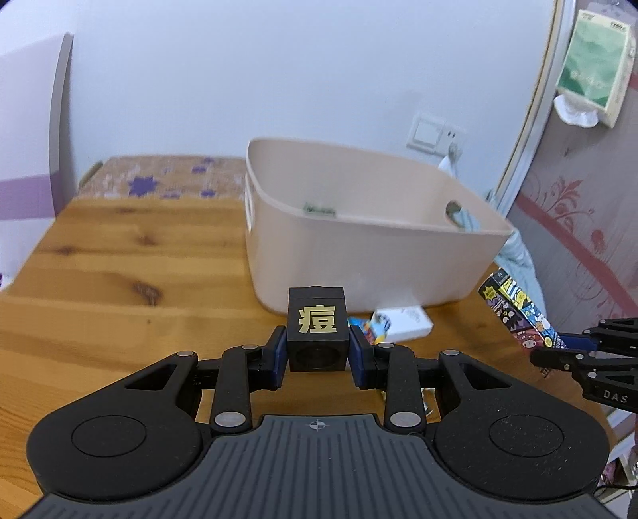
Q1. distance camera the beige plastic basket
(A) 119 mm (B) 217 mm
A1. (B) 217 mm

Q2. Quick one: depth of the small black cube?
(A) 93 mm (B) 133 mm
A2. (B) 133 mm

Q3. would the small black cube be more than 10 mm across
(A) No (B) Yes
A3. (B) Yes

